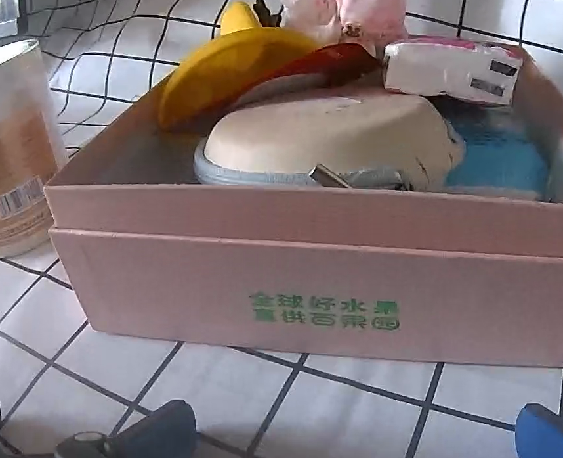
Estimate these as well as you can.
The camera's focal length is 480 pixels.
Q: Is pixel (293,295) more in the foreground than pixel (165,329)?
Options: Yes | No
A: Yes
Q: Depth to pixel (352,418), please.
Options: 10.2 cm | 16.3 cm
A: 16.3 cm
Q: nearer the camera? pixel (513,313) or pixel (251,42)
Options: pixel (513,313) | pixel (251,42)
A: pixel (513,313)
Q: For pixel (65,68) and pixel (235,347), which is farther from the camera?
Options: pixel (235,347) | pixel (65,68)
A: pixel (65,68)
